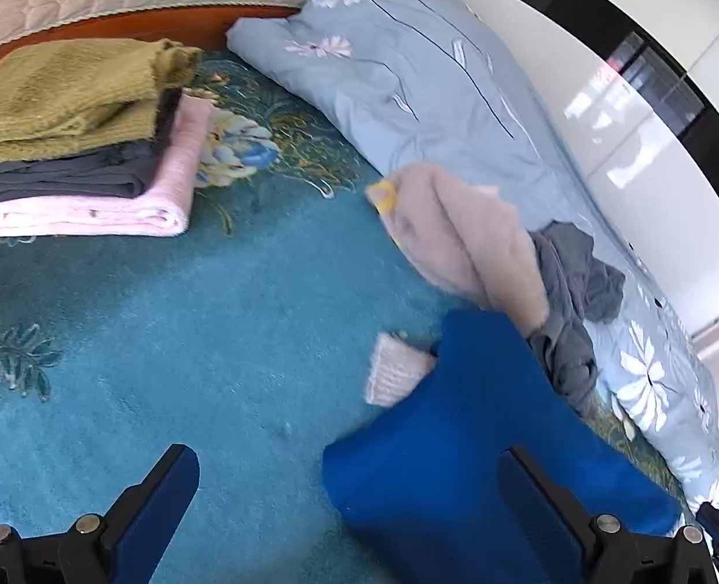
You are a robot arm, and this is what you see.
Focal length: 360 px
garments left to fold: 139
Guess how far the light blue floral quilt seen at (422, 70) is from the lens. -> 631 mm
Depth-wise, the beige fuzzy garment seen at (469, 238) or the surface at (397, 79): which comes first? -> The beige fuzzy garment seen at (469, 238)
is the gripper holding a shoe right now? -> no, there's no shoe in the gripper.
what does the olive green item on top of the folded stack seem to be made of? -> knitted yarn
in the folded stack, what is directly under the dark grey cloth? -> a folded pink cloth is under the dark grey one.
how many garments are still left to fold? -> there are 139 garments left to fold.
